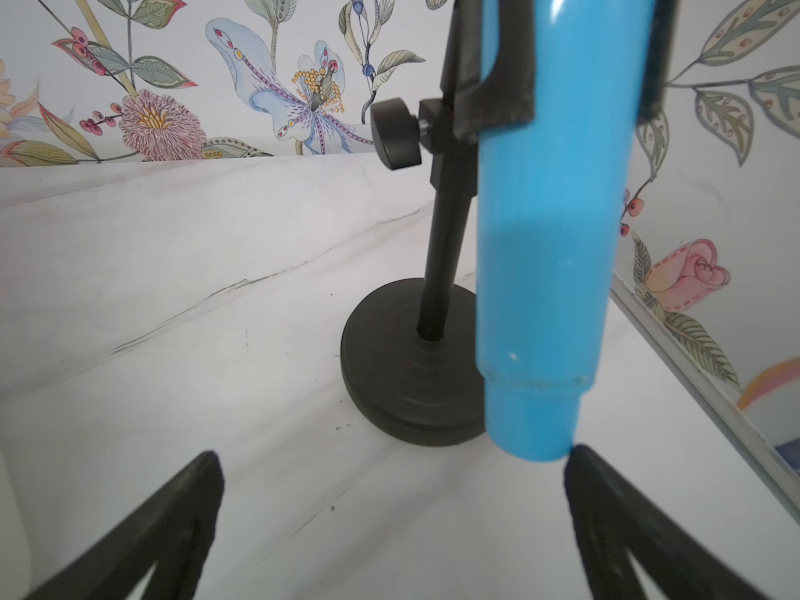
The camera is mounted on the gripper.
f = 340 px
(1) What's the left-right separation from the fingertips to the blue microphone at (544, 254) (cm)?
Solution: 3.5 centimeters right
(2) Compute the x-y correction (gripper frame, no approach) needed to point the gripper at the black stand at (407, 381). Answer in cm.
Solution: 1.0 centimeters right and 4.6 centimeters down
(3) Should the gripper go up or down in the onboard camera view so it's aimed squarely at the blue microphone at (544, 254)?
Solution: Up
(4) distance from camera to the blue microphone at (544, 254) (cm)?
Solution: Approximately 7.8 centimeters
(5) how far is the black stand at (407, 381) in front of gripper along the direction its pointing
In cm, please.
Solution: Approximately 8.8 centimeters
